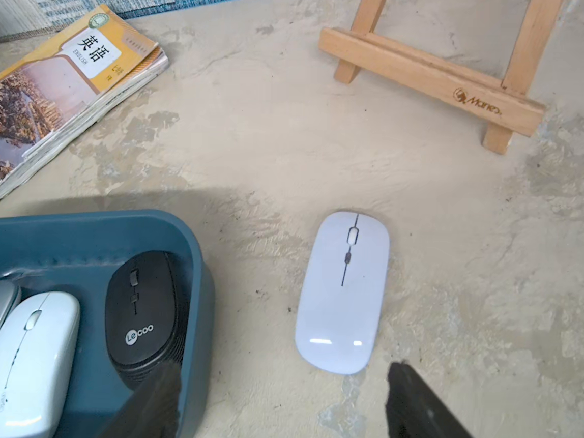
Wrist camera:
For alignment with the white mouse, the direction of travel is right.
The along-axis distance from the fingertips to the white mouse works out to 5.0 inches.
